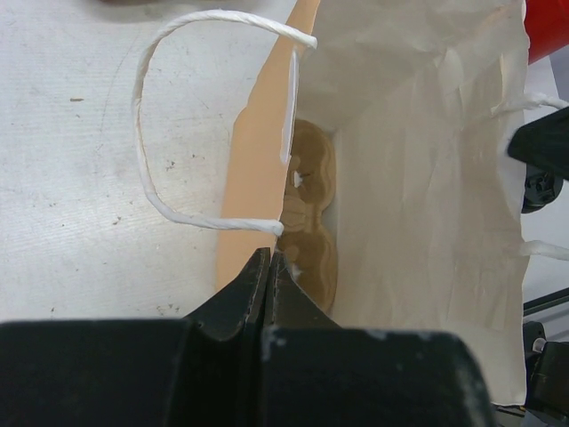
The Euclidean distance from the surface at (497, 35) to the surface at (407, 212) measures 125 mm.
Relative to the surface at (407, 212), the surface at (279, 19) is further back by 160 mm.
In this image, the surface at (17, 160) is behind the surface at (357, 57) by roughly 65 mm.
In this photo, of the surface at (402, 208) and the surface at (497, 35), the more distant one is the surface at (402, 208).
